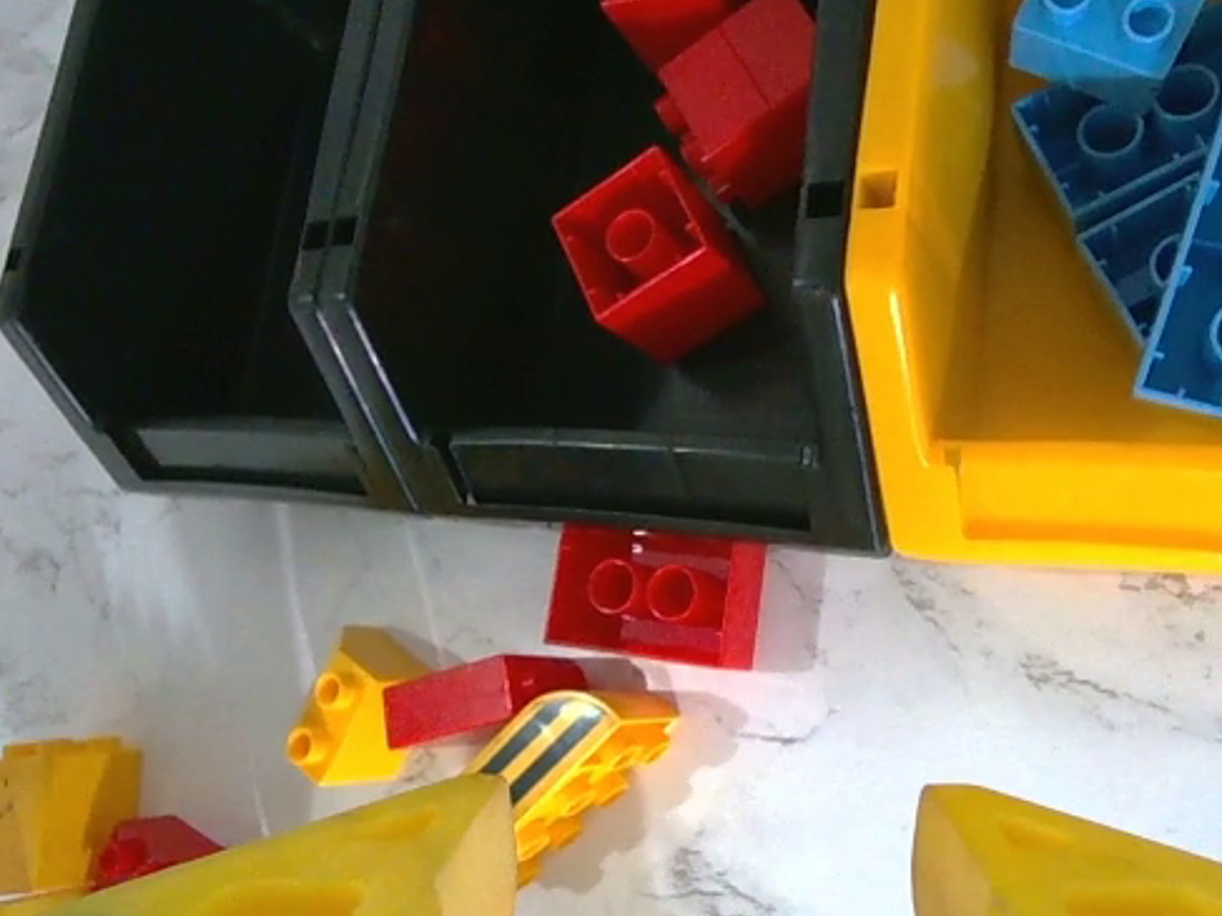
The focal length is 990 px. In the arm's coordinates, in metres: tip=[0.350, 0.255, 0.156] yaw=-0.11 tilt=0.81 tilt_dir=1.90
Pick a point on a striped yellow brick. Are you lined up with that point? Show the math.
Striped yellow brick: pixel (575, 759)
Going straight down, the gripper lands at: (977, 782)
Error right in the picture ~ -0.083 m
Error up in the picture ~ 0.004 m
Picture right, in the arm's axes = (cos(yaw), sin(yaw)) = (cos(-0.11), sin(-0.11)) = (0.994, -0.110)
Picture up, in the arm's axes = (-sin(yaw), cos(yaw)) = (0.110, 0.994)
Move = error right * picture right + error up * picture up = -0.083 * (0.994, -0.110) + 0.004 * (0.110, 0.994) = (-0.082, 0.013) m
New position = tip + move = (0.350, 0.255) + (-0.082, 0.013) = (0.268, 0.268) m
Length of the move = sqrt((-0.082)**2 + 0.013**2) = 0.083 m
Lined up (within 0.02 m)? 0.083 >= 0.02, so no
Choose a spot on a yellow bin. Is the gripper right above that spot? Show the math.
Yellow bin: pixel (987, 219)
Going straight down, the gripper lands at: (977, 782)
Error right in the picture ~ 0.014 m
Error up in the picture ~ 0.124 m
Picture right, in the arm's axes = (cos(yaw), sin(yaw)) = (cos(-0.11), sin(-0.11)) = (0.994, -0.110)
Picture up, in the arm's axes = (-sin(yaw), cos(yaw)) = (0.110, 0.994)
Move = error right * picture right + error up * picture up = 0.014 * (0.994, -0.110) + 0.124 * (0.110, 0.994) = (0.028, 0.122) m
New position = tip + move = (0.350, 0.255) + (0.028, 0.122) = (0.378, 0.377) m
Length of the move = sqrt(0.028**2 + 0.122**2) = 0.125 m
Lined up (within 0.02 m)? 0.125 >= 0.02, so no
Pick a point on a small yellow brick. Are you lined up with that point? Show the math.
Small yellow brick: pixel (347, 711)
Going straight down, the gripper lands at: (977, 782)
Error right in the picture ~ -0.152 m
Error up in the picture ~ 0.014 m
Picture right, in the arm's axes = (cos(yaw), sin(yaw)) = (cos(-0.11), sin(-0.11)) = (0.994, -0.110)
Picture up, in the arm's axes = (-sin(yaw), cos(yaw)) = (0.110, 0.994)
Move = error right * picture right + error up * picture up = -0.152 * (0.994, -0.110) + 0.014 * (0.110, 0.994) = (-0.150, 0.031) m
New position = tip + move = (0.350, 0.255) + (-0.150, 0.031) = (0.200, 0.286) m
Length of the move = sqrt((-0.150)**2 + 0.031**2) = 0.153 m
Lined up (within 0.02 m)? 0.153 >= 0.02, so no
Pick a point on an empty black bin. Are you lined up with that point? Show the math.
Empty black bin: pixel (184, 169)
Going straight down, the gripper lands at: (977, 782)
Error right in the picture ~ -0.224 m
Error up in the picture ~ 0.179 m
Picture right, in the arm's axes = (cos(yaw), sin(yaw)) = (cos(-0.11), sin(-0.11)) = (0.994, -0.110)
Picture up, in the arm's axes = (-sin(yaw), cos(yaw)) = (0.110, 0.994)
Move = error right * picture right + error up * picture up = -0.224 * (0.994, -0.110) + 0.179 * (0.110, 0.994) = (-0.203, 0.203) m
New position = tip + move = (0.350, 0.255) + (-0.203, 0.203) = (0.147, 0.458) m
Length of the move = sqrt((-0.203)**2 + 0.203**2) = 0.287 m
Lined up (within 0.02 m)? 0.287 >= 0.02, so no
